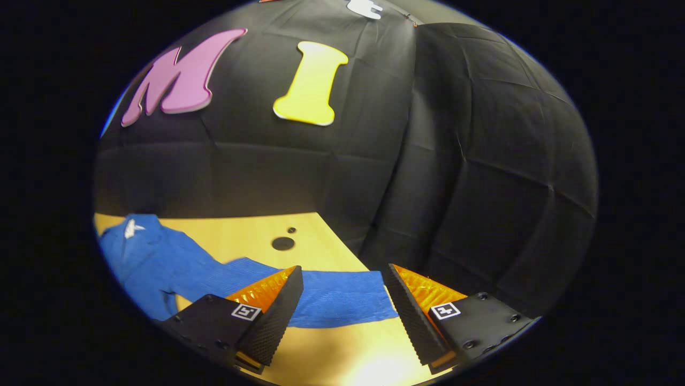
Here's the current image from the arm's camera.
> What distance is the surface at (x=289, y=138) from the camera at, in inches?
16.3 inches
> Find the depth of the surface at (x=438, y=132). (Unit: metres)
0.558 metres
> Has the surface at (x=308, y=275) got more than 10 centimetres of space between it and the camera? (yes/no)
yes
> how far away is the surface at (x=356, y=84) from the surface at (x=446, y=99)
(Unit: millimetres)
388 millimetres
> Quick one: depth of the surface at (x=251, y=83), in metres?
0.285 metres
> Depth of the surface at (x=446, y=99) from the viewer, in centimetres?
51.2 centimetres
